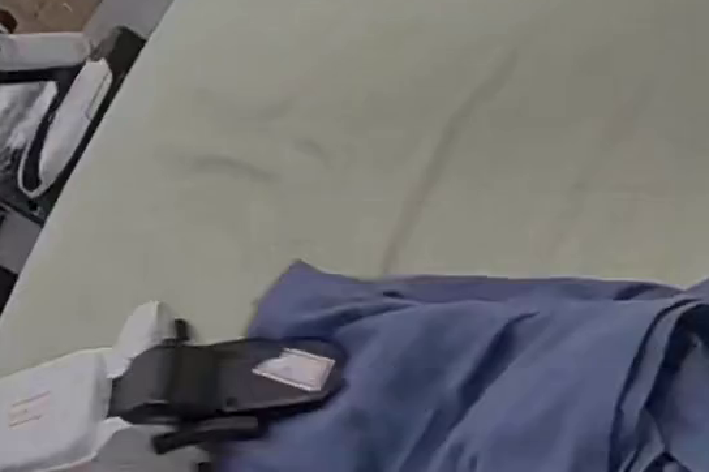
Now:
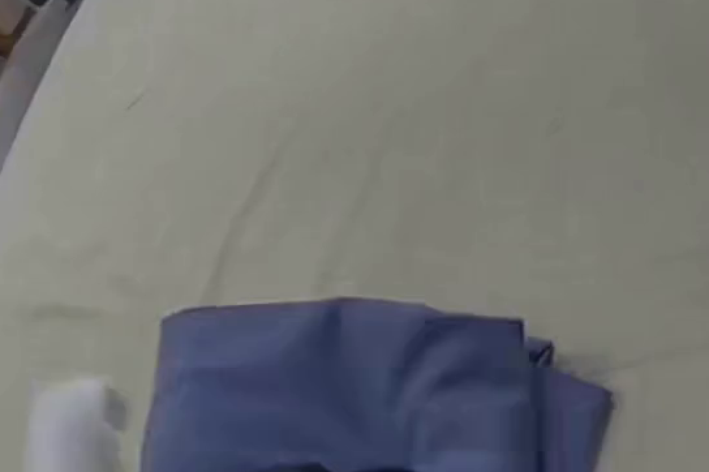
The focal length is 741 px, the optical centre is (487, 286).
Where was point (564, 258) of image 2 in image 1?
out of view
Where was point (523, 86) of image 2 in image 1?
out of view
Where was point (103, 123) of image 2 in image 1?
out of view
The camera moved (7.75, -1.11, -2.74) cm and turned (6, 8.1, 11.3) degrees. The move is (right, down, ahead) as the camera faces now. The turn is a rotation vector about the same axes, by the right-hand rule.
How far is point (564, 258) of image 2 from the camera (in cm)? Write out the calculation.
Match in image 1: out of view, so can't triangulate
Estimated depth ~ 32.1 cm
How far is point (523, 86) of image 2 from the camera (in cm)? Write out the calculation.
Match in image 1: out of view, so can't triangulate
Estimated depth ~ 38.4 cm
